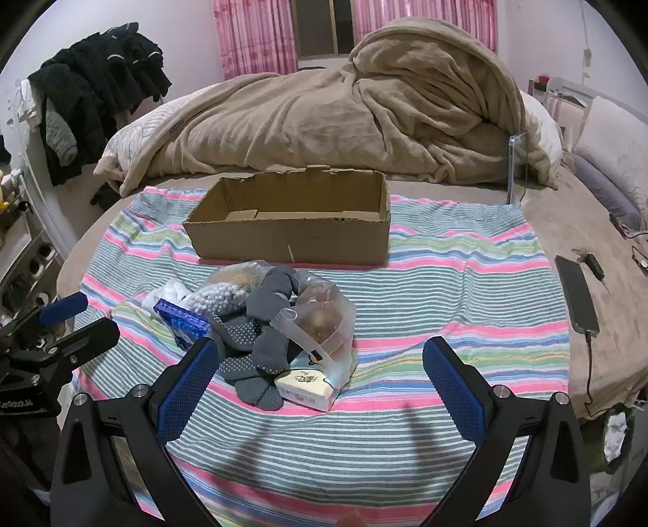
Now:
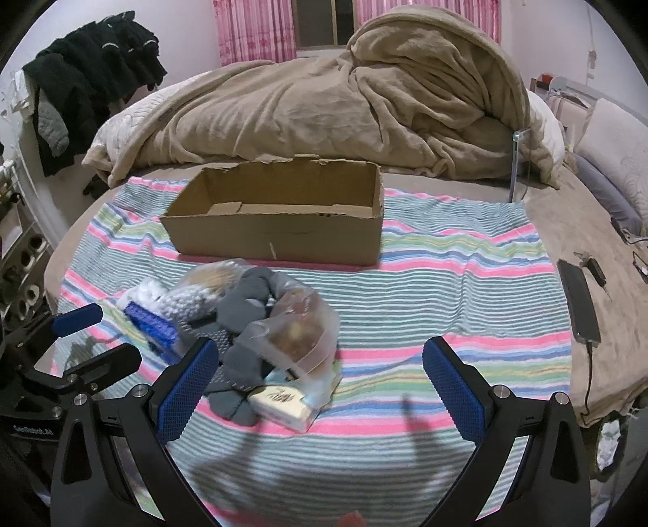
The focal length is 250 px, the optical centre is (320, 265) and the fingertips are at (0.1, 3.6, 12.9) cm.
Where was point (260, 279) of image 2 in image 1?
[284, 276]
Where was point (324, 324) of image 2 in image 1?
[343, 313]
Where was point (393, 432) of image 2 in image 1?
[407, 407]
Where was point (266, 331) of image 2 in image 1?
[294, 316]
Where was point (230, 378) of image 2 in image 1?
[259, 362]
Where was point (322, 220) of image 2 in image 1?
[336, 225]
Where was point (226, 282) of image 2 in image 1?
[251, 280]
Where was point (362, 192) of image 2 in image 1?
[369, 199]
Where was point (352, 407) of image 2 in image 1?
[369, 386]
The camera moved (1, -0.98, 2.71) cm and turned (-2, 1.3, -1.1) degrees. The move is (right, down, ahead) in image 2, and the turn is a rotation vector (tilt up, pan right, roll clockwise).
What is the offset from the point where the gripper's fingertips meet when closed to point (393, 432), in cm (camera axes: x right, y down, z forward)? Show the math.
Match in image 1: (407, 407)
Lens distortion: too large to triangulate
Estimated depth ~ 13.0 cm
Right of the camera ~ 4.8 cm
Down from the camera ~ 10.8 cm
Offset = (right, down, depth) - fingertips = (4.8, 10.8, 13.0) - (0.1, 3.6, 12.9) = (4.7, 7.2, 0.1) cm
Is that point where the fingertips would close? no
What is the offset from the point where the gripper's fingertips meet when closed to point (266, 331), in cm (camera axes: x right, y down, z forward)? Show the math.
Match in image 1: (294, 316)
Lens distortion: too large to triangulate
Estimated depth ~ 13.9 cm
Right of the camera ~ -3.1 cm
Down from the camera ~ 3.8 cm
Offset = (right, down, depth) - fingertips = (-3.1, 3.8, 13.9) - (0.1, 3.6, 12.9) = (-3.2, 0.2, 1.0) cm
Is that point where the fingertips would close? maybe
